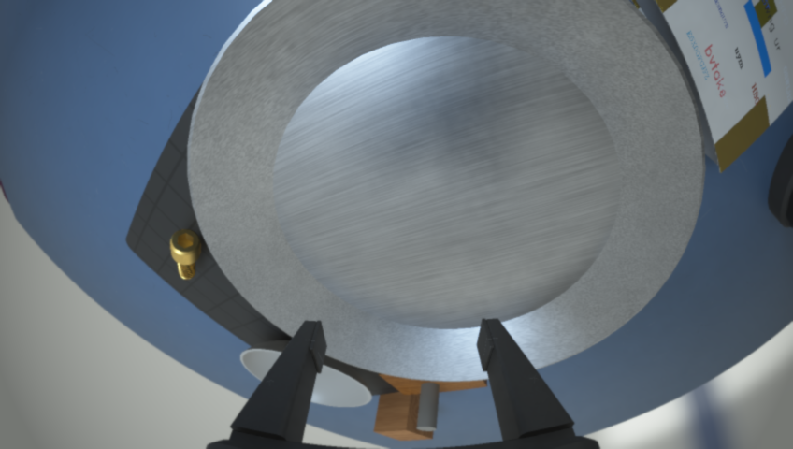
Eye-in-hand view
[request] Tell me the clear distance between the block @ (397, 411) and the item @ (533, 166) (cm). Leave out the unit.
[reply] 11.9
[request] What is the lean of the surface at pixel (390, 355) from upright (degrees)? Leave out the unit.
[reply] 48
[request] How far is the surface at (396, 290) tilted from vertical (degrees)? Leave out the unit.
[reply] 90
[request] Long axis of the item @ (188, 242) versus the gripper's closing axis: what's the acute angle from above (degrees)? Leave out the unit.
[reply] 60
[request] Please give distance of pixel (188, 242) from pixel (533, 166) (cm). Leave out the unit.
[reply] 24.0
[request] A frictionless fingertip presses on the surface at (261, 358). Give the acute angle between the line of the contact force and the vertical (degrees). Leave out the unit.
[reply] 43
